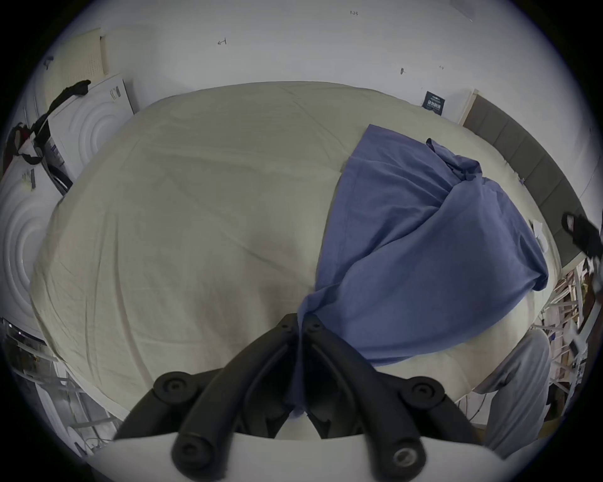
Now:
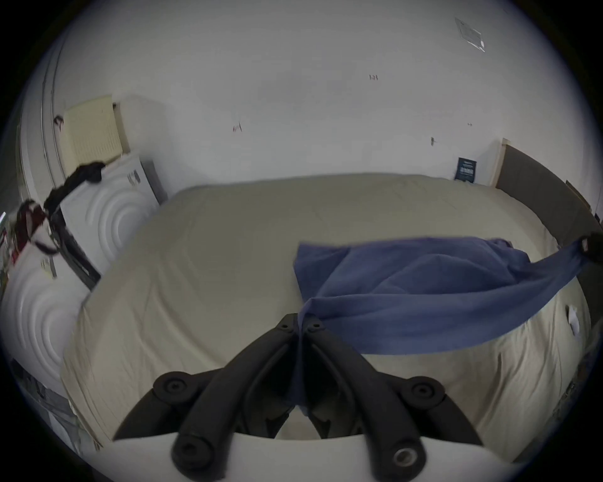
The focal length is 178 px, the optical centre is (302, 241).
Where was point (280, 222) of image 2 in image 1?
[257, 95]
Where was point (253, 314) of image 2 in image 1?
[233, 125]
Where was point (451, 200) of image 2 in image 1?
[411, 110]
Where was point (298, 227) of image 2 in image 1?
[273, 96]
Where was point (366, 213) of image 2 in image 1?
[331, 95]
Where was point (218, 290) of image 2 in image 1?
[202, 122]
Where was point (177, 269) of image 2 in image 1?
[163, 126]
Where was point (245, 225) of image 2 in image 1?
[226, 98]
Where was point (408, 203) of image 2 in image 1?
[369, 99]
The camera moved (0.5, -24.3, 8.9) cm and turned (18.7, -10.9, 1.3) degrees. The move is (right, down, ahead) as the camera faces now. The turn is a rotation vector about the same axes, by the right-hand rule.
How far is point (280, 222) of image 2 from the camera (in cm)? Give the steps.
Match in image 1: (257, 95)
Lens distortion: too large to triangulate
Depth by eye: about 48.2 cm
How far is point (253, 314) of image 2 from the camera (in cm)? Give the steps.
Match in image 1: (233, 125)
Lens distortion: too large to triangulate
Depth by eye: about 27.6 cm
